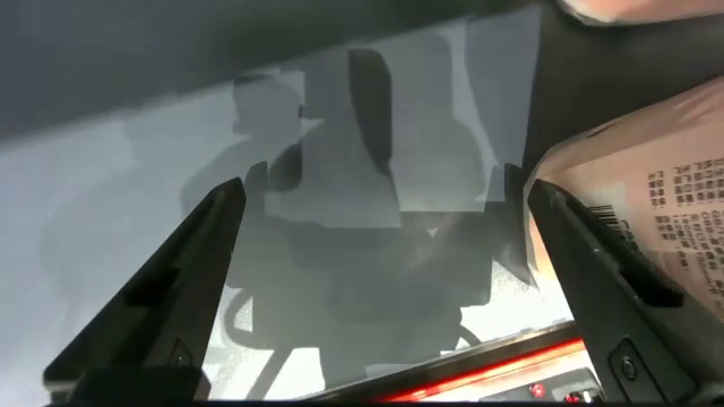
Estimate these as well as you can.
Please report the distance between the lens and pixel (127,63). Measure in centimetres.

15.3 centimetres.

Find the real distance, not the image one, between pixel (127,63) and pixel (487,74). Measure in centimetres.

15.2 centimetres.

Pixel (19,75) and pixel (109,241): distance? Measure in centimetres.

7.8 centimetres.

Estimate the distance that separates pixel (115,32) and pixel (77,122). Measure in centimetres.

4.1 centimetres.

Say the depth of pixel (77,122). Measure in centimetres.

15.1 centimetres.

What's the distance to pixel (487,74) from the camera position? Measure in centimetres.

15.9 centimetres.

